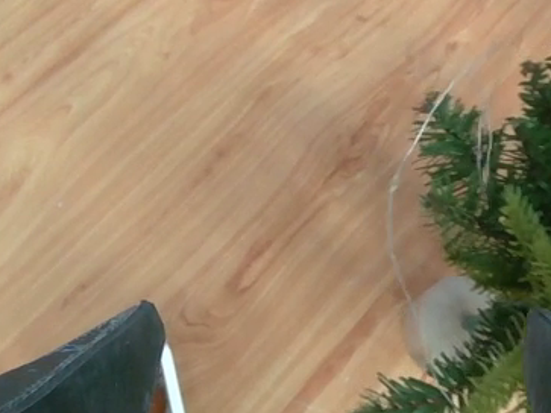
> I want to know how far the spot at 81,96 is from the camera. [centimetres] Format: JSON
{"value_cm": 54.2}
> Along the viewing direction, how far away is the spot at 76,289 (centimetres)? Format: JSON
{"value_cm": 49.7}
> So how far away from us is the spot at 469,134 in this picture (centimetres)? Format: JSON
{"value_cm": 24.3}
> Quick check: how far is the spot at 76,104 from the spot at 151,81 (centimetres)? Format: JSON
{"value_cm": 6.0}
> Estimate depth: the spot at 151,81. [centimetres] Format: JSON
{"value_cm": 55.0}
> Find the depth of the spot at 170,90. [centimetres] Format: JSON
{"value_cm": 54.8}
